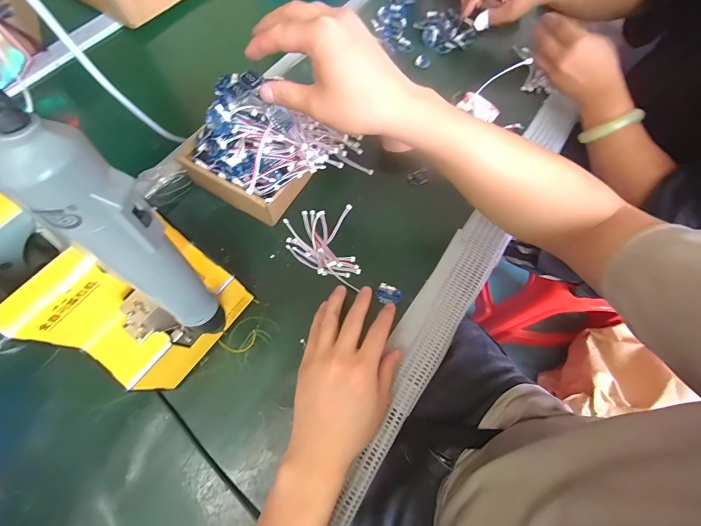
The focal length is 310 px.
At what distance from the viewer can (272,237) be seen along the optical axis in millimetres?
390

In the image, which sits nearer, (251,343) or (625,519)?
(625,519)

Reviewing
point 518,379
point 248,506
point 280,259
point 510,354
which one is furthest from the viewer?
point 510,354

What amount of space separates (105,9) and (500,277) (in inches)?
46.74

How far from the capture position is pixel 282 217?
0.394 m

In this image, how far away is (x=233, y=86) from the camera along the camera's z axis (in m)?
0.325

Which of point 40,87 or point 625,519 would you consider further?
point 40,87

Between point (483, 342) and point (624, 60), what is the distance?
58.7cm

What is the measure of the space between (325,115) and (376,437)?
0.300 m

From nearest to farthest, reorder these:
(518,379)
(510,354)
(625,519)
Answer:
1. (625,519)
2. (518,379)
3. (510,354)

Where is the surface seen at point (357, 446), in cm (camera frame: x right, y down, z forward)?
(0.6, 15.1, 25.2)

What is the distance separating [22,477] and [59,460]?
1.25 inches

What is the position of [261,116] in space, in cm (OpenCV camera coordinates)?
(-9.8, -16.2, 33.9)

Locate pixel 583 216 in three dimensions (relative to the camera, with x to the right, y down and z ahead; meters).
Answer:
(0.208, -0.041, 0.274)

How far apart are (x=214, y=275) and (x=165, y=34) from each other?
642mm

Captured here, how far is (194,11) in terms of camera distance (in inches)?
25.50

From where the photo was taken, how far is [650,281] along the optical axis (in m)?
0.229

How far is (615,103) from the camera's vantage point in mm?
397

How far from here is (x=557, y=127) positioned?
19.03 inches

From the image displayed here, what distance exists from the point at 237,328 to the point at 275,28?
0.283m

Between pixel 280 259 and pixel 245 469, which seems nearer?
pixel 245 469

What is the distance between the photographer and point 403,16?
21.78 inches

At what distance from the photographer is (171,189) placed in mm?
408
